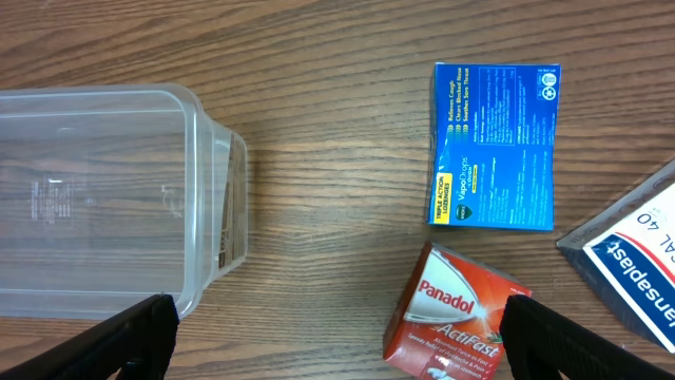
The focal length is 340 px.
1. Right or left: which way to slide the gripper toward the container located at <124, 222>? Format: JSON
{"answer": "left"}
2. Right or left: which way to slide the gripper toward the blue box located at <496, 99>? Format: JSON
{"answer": "right"}
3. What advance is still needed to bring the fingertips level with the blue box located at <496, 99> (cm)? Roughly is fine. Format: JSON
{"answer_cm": 16}
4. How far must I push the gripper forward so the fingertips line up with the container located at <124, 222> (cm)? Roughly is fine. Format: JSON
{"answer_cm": 19}
